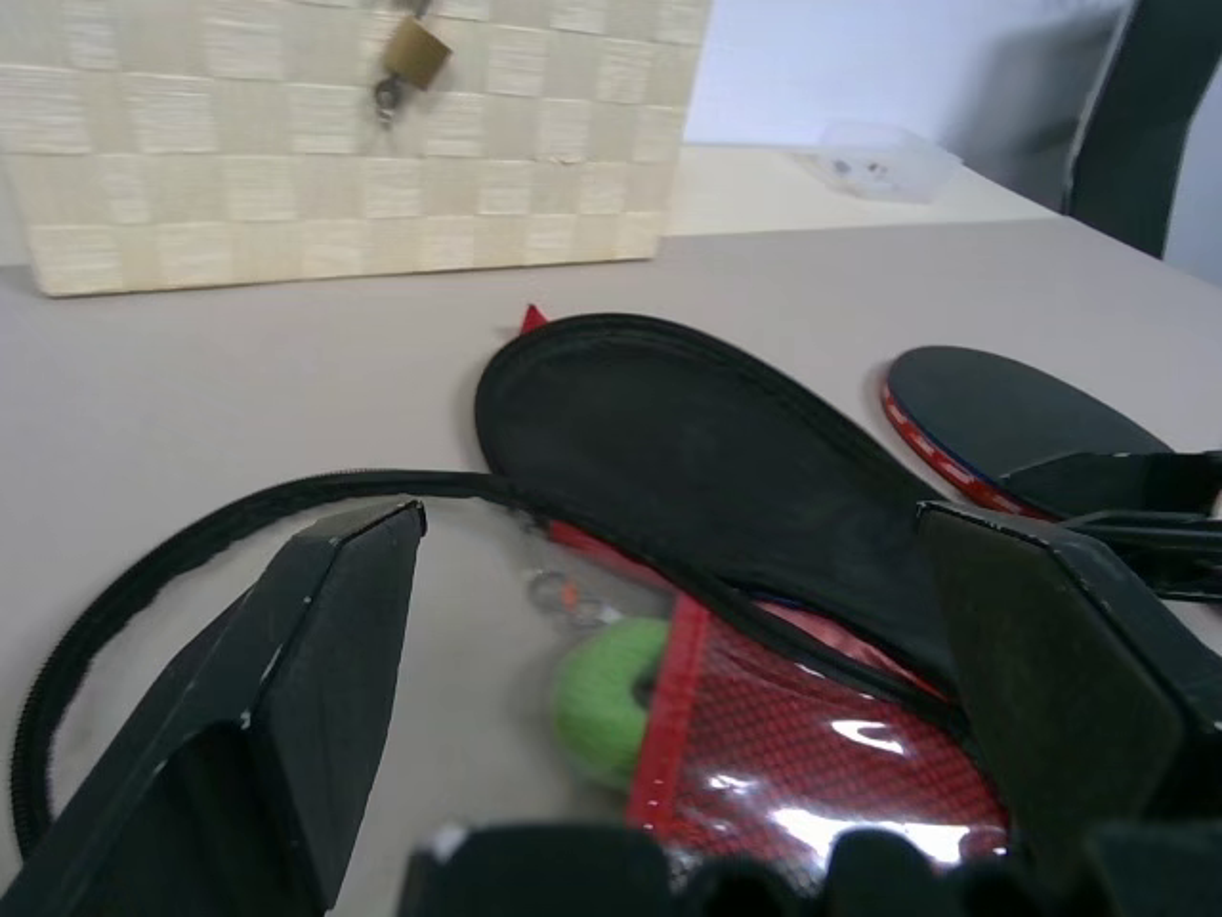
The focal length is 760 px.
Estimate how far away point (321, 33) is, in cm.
32.4
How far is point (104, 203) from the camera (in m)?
0.323
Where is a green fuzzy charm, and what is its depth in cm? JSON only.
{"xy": [600, 717], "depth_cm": 20.3}
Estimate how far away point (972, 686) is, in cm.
8.8
